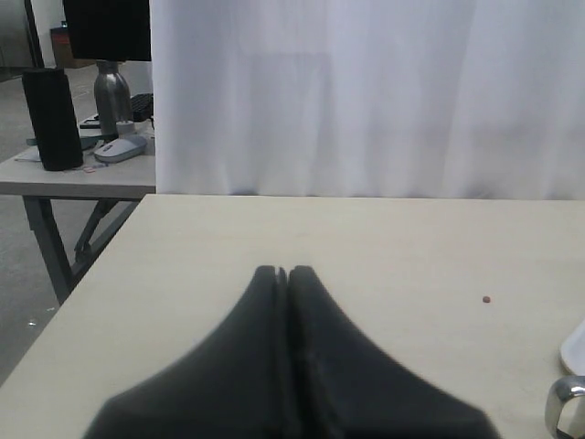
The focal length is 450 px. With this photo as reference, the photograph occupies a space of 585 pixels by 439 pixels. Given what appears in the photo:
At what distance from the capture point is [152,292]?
49.2 cm

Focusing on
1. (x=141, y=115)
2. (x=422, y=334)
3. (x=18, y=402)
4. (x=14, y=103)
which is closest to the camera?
(x=18, y=402)

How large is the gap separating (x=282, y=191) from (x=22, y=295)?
4.717 feet

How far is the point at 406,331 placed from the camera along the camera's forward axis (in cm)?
43.4

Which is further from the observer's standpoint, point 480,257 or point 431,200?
point 431,200

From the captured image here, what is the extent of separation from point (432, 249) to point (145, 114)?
0.905 m

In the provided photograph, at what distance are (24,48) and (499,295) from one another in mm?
5350

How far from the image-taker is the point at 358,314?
1.499ft

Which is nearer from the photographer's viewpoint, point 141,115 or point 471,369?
point 471,369

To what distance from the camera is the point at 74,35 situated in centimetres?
96.0

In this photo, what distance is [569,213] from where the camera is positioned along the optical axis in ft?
2.162

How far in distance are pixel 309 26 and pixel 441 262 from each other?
0.344m

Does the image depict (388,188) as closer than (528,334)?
No

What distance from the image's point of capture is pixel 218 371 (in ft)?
0.210

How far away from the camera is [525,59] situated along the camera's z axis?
606mm

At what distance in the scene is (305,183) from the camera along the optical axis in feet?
2.302

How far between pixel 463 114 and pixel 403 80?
0.338 ft

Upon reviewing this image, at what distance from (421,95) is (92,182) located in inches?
23.41

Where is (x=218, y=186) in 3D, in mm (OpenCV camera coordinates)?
(-114, -21, 709)

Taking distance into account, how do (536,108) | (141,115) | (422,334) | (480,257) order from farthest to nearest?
1. (141,115)
2. (536,108)
3. (480,257)
4. (422,334)

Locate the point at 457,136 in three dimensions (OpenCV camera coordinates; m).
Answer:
(0.242, -0.091, 0.658)

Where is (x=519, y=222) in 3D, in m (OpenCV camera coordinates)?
(0.319, 0.033, 0.633)

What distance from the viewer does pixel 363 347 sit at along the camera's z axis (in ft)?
0.249
